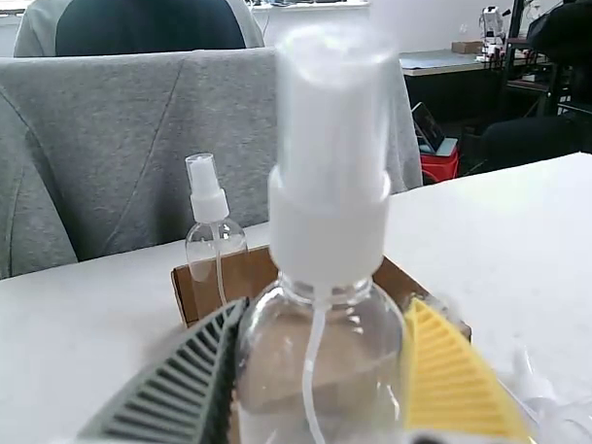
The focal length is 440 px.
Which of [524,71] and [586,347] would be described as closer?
[586,347]

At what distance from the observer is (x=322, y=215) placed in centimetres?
8.3

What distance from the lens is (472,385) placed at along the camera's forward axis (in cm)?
9.1

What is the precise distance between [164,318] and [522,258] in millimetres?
349

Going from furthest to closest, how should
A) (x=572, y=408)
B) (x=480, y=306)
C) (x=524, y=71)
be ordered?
(x=524, y=71), (x=480, y=306), (x=572, y=408)

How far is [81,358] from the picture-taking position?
35.6 centimetres

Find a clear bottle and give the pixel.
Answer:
[324, 375]

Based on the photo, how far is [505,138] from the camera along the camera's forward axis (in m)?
1.43

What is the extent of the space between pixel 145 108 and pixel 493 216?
1.358 feet

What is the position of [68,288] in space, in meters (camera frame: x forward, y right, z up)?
(0.450, -0.232, -0.067)

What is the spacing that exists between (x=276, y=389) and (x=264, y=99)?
17.07 inches

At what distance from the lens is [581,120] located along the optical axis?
1325 millimetres

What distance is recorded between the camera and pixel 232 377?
10.3 cm

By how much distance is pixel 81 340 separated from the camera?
0.38 metres

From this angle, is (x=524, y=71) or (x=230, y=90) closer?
(x=230, y=90)

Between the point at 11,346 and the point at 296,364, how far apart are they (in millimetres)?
375

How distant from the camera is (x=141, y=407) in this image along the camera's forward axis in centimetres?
8.3

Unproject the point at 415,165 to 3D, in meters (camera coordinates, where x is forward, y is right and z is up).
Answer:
(0.625, 0.170, 0.080)
